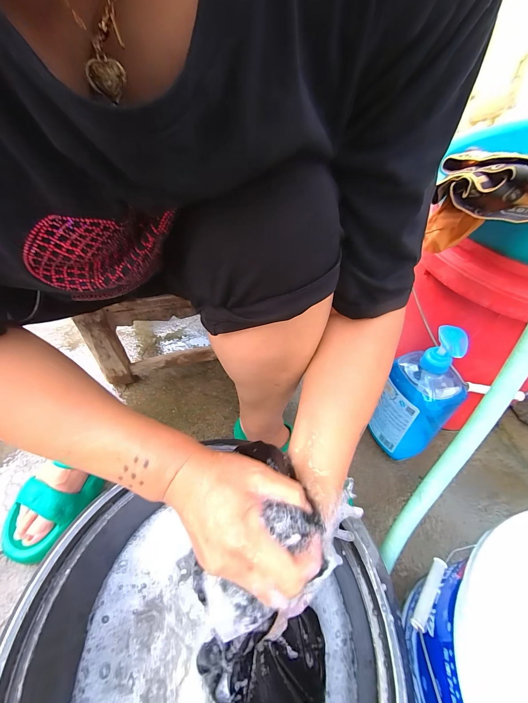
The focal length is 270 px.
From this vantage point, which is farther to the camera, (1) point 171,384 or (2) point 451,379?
(1) point 171,384

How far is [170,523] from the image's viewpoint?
0.418m

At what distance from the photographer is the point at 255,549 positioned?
195 mm

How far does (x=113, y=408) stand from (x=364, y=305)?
24.3 cm

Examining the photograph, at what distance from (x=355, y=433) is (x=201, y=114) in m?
0.275

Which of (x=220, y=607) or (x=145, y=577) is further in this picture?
(x=145, y=577)

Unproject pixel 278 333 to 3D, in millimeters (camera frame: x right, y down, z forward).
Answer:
(12, -15, 227)

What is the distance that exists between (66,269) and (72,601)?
480mm

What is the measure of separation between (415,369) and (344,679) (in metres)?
0.393

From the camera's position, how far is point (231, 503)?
0.212 metres

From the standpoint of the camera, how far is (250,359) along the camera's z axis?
0.260m

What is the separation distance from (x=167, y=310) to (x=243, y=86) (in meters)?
0.507

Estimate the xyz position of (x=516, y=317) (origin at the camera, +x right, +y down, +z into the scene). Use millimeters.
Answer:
(303, -41, 326)

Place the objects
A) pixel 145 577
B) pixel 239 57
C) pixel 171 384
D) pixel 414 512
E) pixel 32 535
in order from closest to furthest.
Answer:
pixel 239 57, pixel 414 512, pixel 145 577, pixel 32 535, pixel 171 384

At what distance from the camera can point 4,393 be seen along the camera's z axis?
0.206 m

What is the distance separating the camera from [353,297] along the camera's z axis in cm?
24.3

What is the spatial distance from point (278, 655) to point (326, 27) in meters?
0.462

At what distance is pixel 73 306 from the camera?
0.448m

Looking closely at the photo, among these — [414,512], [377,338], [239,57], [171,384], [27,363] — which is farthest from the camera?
[171,384]

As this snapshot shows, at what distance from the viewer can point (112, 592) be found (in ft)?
1.216

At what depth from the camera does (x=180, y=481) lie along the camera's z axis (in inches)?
9.09

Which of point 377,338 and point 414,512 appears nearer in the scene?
point 377,338

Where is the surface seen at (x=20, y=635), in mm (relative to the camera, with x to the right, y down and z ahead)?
(-236, 275, 263)
